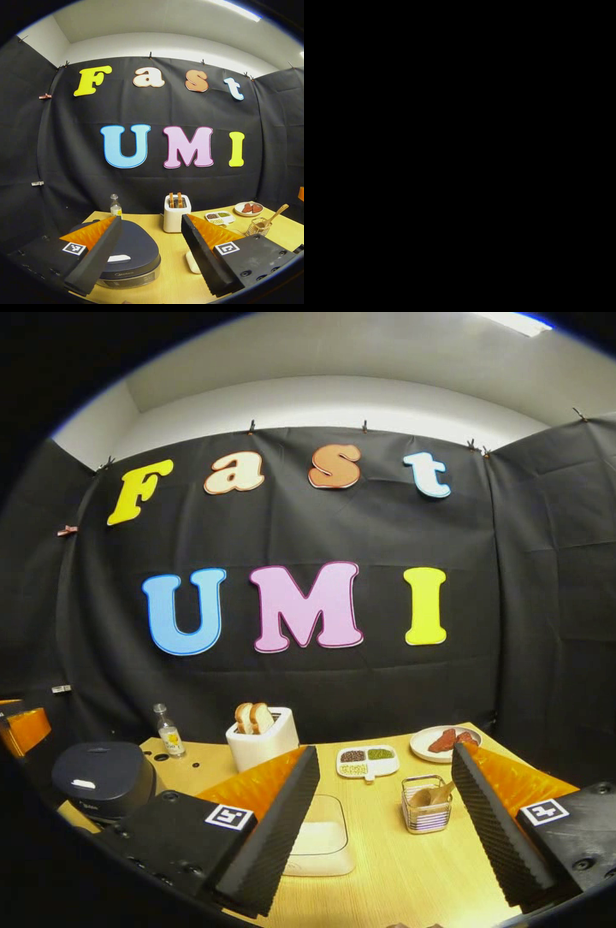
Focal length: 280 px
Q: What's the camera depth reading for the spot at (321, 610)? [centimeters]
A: 90.7
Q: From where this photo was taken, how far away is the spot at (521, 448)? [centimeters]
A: 80.3
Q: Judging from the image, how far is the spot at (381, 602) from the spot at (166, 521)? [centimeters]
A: 89.2
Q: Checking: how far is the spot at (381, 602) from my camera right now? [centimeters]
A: 92.7
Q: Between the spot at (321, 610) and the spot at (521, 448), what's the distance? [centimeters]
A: 138.1
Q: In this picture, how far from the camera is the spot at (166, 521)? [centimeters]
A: 88.0
